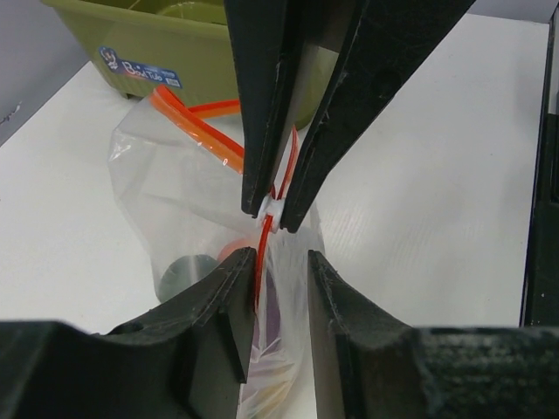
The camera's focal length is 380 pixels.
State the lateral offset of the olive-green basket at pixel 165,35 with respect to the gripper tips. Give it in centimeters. 13.6 cm left
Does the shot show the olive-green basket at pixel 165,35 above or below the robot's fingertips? above
